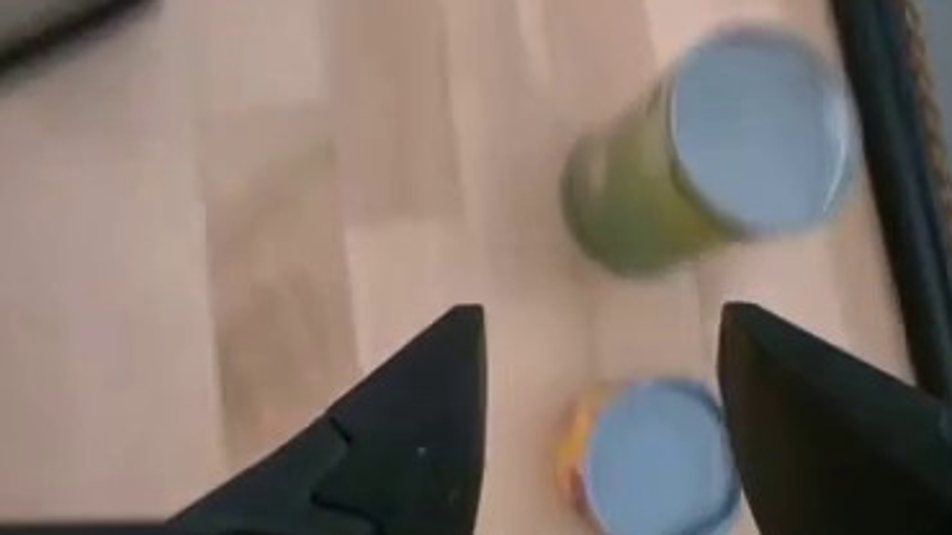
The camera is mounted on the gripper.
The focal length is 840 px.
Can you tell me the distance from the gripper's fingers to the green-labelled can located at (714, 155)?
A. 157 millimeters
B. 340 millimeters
A
